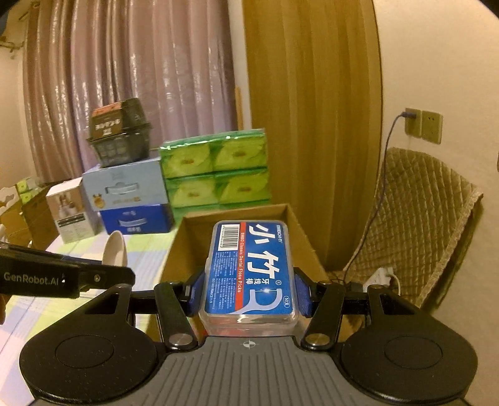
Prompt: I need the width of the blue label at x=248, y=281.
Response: around 4.1 centimetres

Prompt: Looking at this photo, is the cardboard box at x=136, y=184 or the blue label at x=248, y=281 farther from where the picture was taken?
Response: the cardboard box

